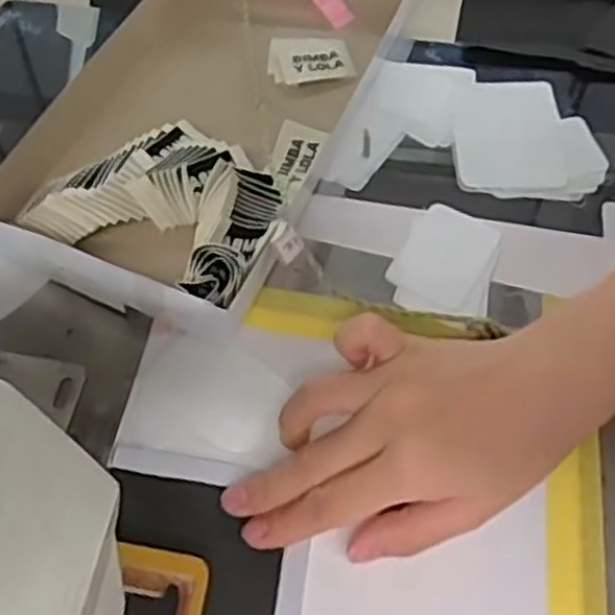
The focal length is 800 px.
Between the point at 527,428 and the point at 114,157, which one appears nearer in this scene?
the point at 527,428

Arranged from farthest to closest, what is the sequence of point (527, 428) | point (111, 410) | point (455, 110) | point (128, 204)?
point (455, 110) > point (128, 204) > point (111, 410) > point (527, 428)

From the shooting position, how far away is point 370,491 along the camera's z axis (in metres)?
0.34

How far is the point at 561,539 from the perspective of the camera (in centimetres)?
37.0

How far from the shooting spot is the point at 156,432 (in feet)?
1.29

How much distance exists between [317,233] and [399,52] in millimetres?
159

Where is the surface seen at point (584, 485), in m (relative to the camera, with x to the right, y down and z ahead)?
(0.123, 0.077, 0.379)

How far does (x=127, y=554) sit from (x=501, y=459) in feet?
0.52

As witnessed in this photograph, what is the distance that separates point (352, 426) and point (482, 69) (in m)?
0.28

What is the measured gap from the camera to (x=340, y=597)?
0.36 meters

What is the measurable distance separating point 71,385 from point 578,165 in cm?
31.0

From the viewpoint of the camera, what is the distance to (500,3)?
573mm

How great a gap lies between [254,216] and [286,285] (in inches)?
1.68

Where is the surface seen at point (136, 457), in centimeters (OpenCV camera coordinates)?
(-8.0, 6.8, 38.7)

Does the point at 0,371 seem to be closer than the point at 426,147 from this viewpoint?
Yes

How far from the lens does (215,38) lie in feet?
1.68

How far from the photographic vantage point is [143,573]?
34.2cm

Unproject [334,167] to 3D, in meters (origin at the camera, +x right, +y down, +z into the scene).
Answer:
(0.016, -0.084, 0.468)

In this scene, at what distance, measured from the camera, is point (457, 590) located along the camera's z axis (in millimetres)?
361

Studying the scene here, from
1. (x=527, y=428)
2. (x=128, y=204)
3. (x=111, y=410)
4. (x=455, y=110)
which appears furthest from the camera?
(x=455, y=110)

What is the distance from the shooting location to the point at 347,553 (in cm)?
36.3

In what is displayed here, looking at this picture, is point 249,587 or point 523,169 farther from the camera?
point 523,169

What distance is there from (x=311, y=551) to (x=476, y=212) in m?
0.21
